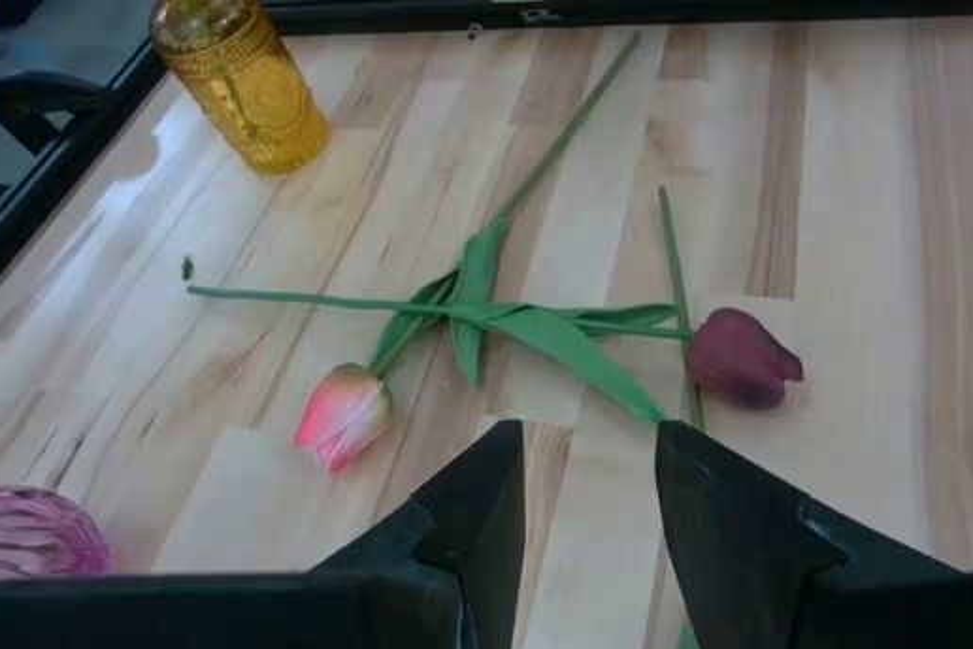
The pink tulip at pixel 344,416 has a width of 1.3 inches.
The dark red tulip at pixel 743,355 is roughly 1.7 inches across.
